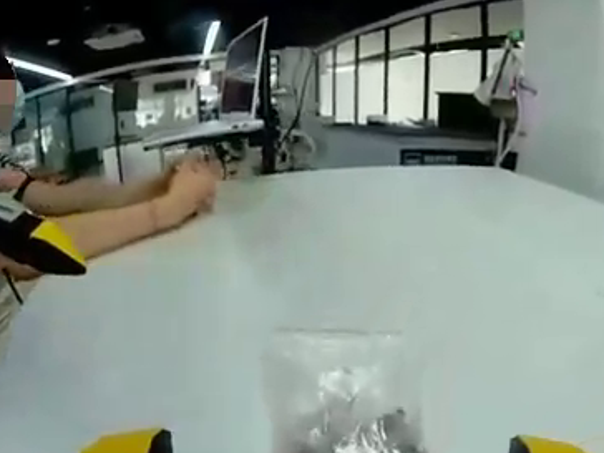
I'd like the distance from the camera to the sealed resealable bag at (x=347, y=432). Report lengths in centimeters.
16.0

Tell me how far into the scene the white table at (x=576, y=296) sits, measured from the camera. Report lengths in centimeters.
27.6

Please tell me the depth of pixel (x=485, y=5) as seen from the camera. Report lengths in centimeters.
279.3

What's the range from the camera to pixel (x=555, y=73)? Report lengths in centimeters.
180.9

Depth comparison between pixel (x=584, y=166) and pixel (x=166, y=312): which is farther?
pixel (x=584, y=166)

